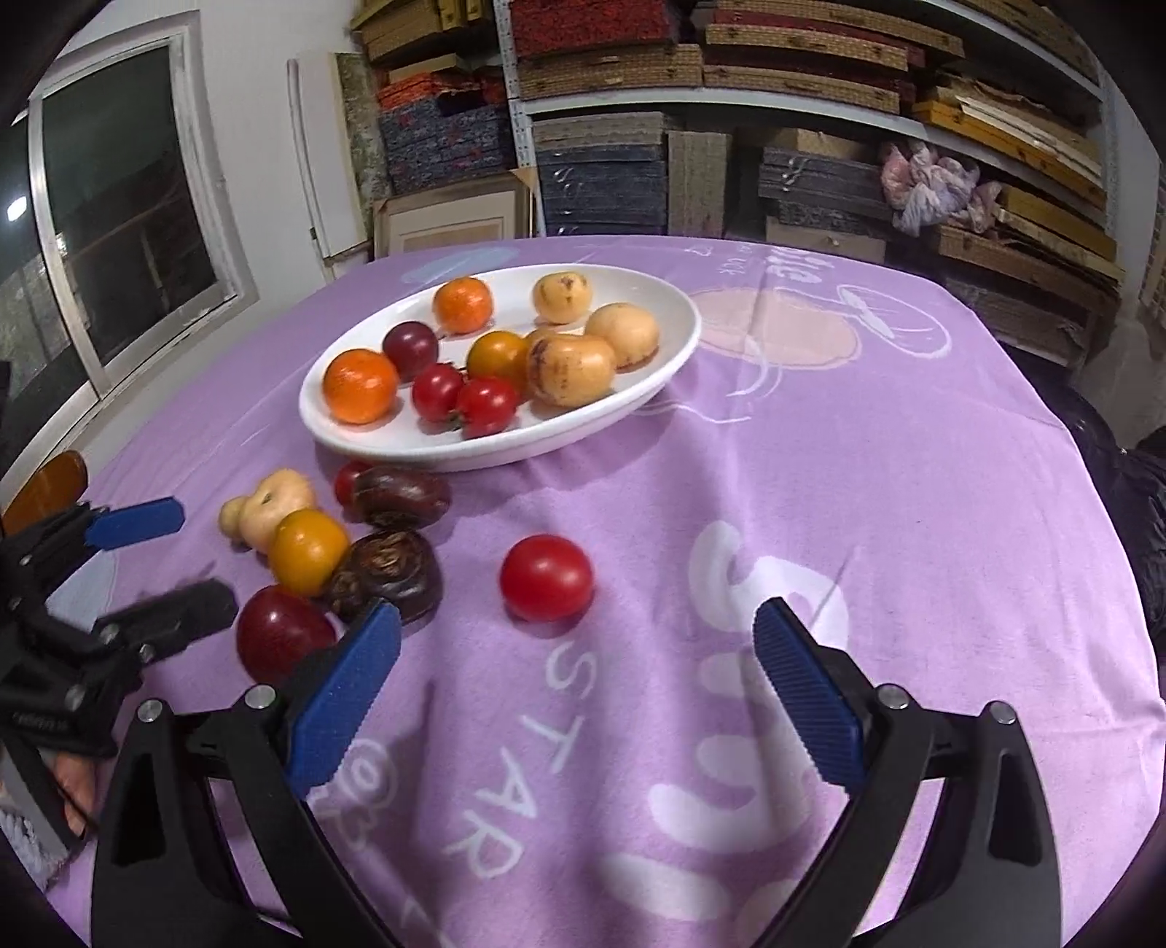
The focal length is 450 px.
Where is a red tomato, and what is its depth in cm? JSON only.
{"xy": [548, 580], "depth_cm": 14.2}
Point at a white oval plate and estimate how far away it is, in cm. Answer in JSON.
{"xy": [540, 429], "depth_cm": 17.8}
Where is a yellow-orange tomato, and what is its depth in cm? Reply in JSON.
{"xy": [310, 545], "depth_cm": 15.5}
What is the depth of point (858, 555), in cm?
15.7
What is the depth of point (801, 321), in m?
0.32
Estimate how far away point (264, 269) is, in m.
1.07
